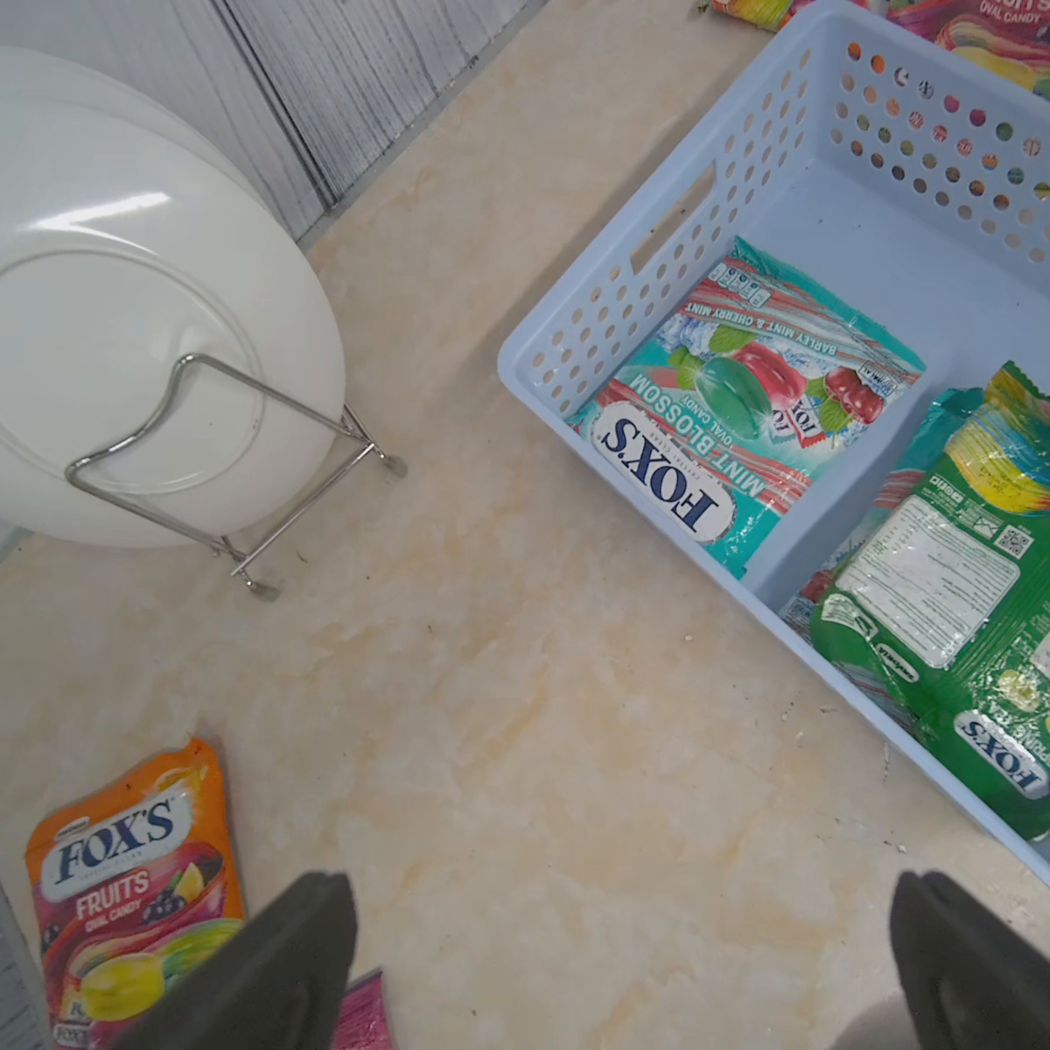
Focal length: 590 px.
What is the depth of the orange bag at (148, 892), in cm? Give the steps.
True size ≈ 12.2 cm
Edges: (36, 911), (235, 879)
Size in the image = sqrt((235 - 36)^2 + (911 - 879)^2) = 202 px
Depth = focal length * true size / size in the image = 590 * 12.2 / 202 = 35.6 cm
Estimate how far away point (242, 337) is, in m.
0.29
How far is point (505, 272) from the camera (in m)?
0.40
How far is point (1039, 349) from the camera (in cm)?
32.0
